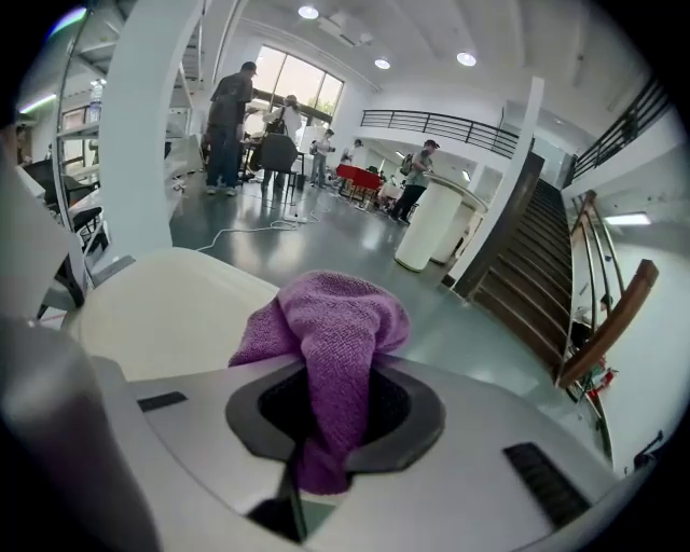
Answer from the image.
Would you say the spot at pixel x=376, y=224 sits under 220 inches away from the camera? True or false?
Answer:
true
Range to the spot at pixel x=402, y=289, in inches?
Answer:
approximately 40.8 inches
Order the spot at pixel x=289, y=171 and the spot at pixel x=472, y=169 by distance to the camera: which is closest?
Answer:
the spot at pixel x=289, y=171
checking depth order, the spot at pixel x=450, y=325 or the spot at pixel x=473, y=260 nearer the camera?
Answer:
the spot at pixel x=450, y=325
